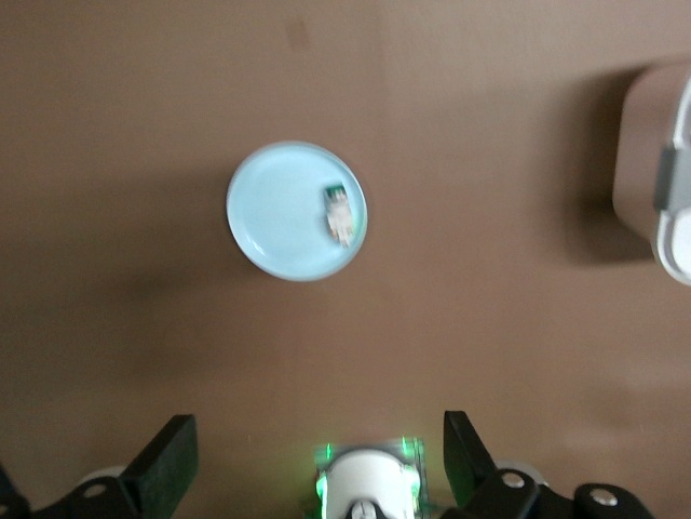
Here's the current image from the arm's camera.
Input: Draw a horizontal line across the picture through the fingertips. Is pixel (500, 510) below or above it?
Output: Pixel (500, 510) appears below the fingertips in the picture.
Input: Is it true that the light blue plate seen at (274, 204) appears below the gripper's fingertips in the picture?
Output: No.
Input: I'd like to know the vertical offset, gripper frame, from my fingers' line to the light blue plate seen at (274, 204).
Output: Looks like 10.6 cm up.
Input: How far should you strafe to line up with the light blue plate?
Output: 9.0 cm to the left.
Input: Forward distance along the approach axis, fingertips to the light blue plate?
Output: The light blue plate: 40.9 cm.
